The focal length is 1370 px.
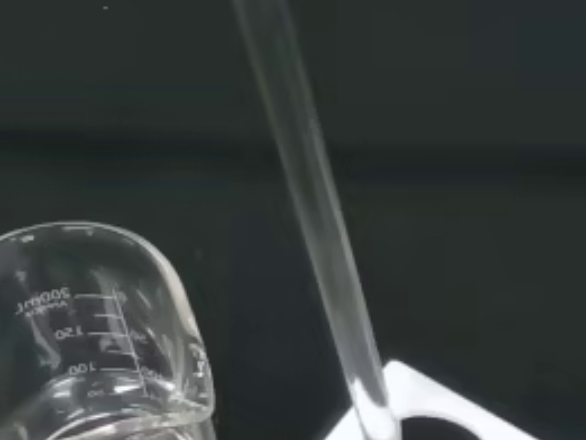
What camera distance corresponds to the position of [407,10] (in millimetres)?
527

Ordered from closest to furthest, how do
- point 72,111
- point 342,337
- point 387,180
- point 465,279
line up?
point 342,337 < point 465,279 < point 387,180 < point 72,111

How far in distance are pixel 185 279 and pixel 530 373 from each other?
0.115 m

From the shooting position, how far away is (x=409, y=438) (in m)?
0.308

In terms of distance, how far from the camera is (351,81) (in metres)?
0.505

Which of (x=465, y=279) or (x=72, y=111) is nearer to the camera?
(x=465, y=279)

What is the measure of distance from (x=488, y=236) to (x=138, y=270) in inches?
5.97

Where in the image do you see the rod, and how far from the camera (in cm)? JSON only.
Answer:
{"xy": [288, 108], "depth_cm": 23.4}

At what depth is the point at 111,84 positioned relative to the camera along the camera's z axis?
0.515 m

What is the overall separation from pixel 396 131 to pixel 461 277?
0.227 feet

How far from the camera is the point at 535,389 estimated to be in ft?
1.357

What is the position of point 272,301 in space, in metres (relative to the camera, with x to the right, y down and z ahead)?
(-0.007, 0.026, 0.442)

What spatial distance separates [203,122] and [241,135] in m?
0.016

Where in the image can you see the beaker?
(70,425)

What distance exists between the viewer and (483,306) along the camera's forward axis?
43.4cm

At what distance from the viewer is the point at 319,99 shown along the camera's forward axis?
500 mm

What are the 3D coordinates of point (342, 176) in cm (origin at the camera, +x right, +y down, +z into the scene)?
(1.7, -1.5, 47.5)

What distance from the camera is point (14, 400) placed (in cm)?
36.9

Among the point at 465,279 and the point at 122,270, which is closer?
the point at 122,270
